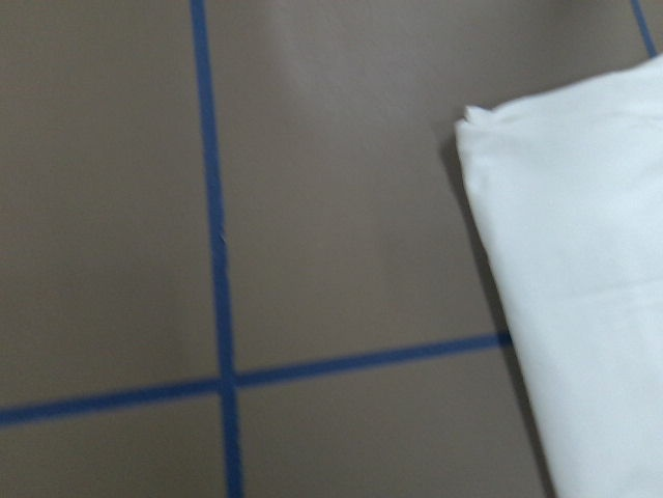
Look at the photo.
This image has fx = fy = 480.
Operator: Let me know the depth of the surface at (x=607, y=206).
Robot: ~37.8 centimetres
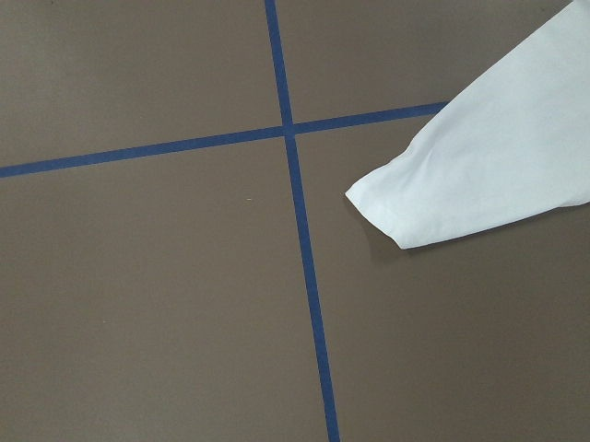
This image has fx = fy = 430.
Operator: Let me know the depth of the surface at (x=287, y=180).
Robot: ~40.0 centimetres
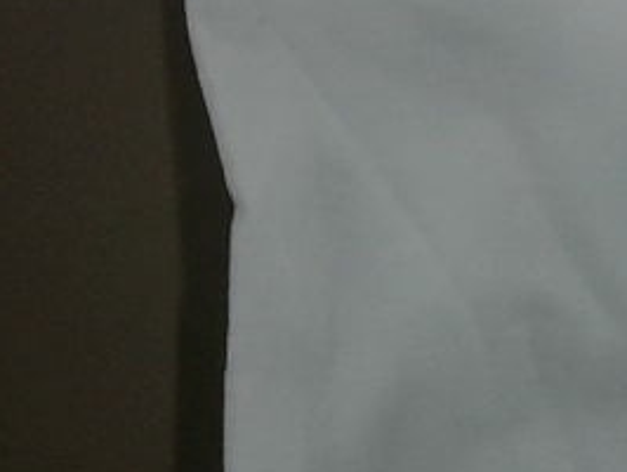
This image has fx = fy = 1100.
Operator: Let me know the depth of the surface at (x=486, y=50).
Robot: ~17.5 centimetres
